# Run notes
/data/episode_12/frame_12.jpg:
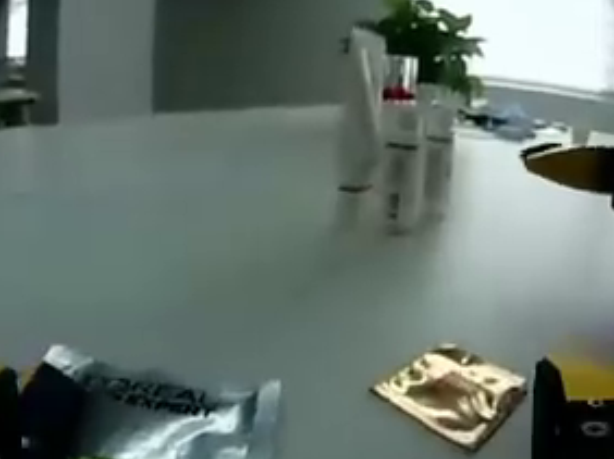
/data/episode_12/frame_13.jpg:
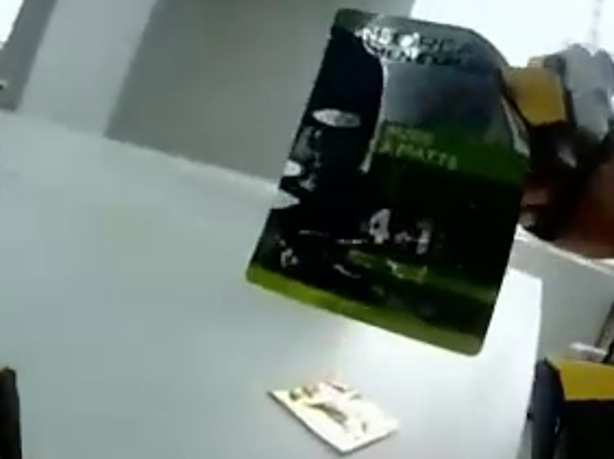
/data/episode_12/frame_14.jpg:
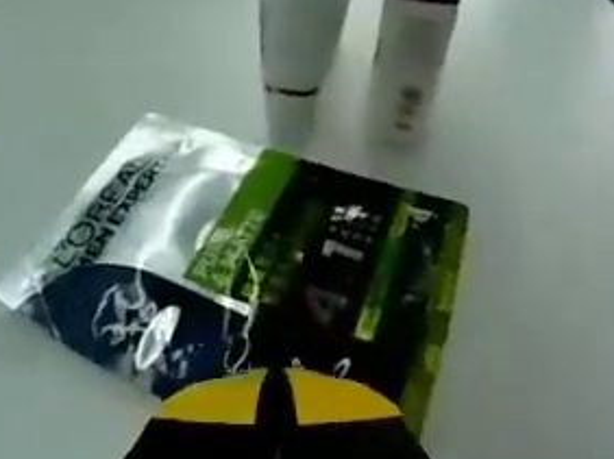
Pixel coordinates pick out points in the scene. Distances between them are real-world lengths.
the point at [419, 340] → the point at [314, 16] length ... 4.8 inches
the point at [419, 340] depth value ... 6.1 inches
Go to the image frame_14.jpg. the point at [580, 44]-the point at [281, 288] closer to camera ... the point at [281, 288]
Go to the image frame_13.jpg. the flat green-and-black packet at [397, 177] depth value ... 7.7 inches
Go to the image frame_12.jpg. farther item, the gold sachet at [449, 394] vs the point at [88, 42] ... the point at [88, 42]
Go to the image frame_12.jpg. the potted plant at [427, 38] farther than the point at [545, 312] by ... 27.7 inches
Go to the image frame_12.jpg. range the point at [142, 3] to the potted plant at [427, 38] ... 92.8 inches
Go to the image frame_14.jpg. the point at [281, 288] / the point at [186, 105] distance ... 4.7 inches
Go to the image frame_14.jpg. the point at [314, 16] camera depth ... 6.2 inches
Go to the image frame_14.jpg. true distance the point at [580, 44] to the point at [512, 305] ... 10.3 inches
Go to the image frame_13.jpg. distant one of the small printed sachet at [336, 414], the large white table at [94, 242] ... the large white table
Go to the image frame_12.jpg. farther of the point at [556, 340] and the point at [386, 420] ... the point at [556, 340]
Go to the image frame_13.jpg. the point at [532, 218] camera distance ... 11.9 inches
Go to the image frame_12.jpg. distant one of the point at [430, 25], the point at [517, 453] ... the point at [430, 25]
